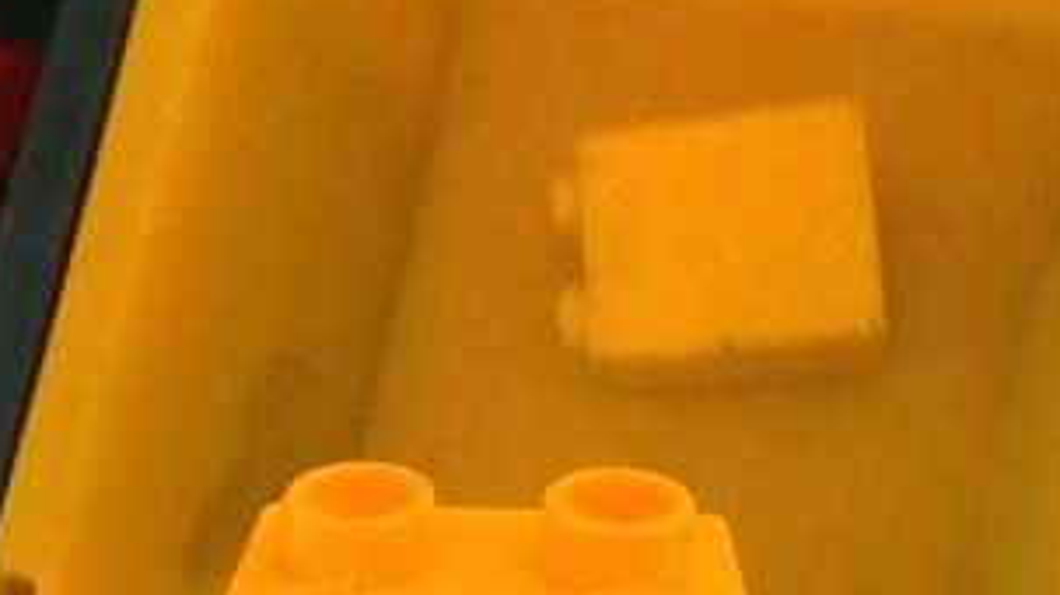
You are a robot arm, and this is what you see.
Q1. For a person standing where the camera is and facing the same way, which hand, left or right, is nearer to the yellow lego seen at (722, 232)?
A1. Right.

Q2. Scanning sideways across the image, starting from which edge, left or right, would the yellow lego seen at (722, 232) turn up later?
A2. Left.

